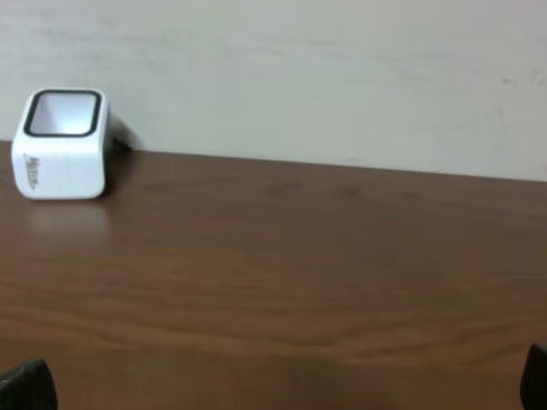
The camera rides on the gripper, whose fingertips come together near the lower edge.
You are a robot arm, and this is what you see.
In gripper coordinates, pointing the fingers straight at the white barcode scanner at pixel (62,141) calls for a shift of 0.222 m left and 0.041 m down.
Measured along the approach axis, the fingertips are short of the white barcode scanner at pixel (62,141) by 0.377 m.
